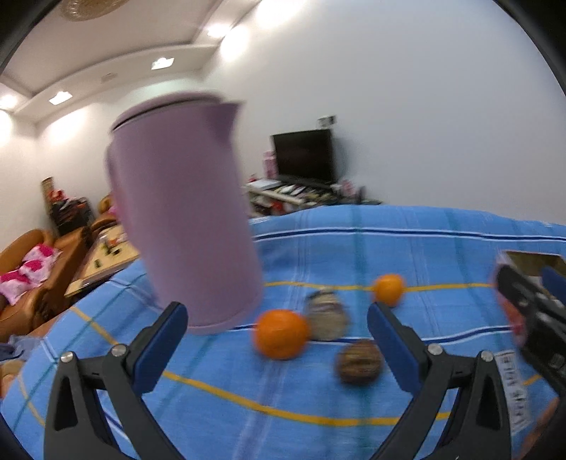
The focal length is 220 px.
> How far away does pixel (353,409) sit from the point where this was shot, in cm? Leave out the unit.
11.9
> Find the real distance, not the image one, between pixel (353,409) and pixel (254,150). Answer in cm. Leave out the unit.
292.0
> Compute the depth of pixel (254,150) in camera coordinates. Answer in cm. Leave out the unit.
268.5
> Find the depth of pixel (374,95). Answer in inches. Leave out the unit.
45.1
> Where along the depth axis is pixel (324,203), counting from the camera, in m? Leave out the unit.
1.500
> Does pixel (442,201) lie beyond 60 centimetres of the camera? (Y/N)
Y
